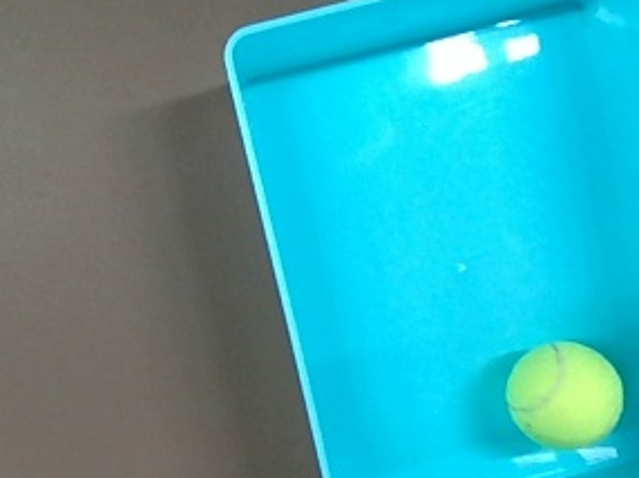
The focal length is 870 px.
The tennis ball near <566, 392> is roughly 6.3 cm across.
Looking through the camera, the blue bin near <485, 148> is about 54.3 cm away.
